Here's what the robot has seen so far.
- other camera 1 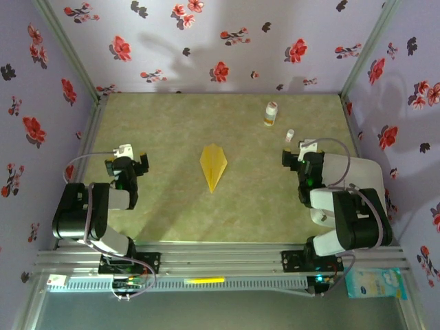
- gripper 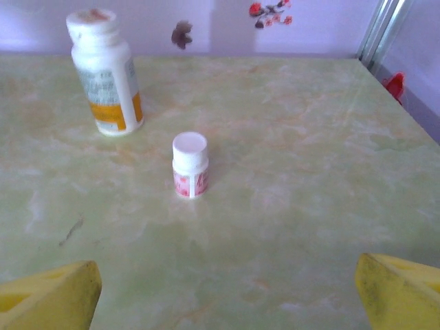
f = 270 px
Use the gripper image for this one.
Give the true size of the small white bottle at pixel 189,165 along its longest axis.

55mm

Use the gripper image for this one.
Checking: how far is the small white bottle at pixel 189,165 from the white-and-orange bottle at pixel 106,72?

112mm

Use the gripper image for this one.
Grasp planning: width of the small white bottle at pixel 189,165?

28mm

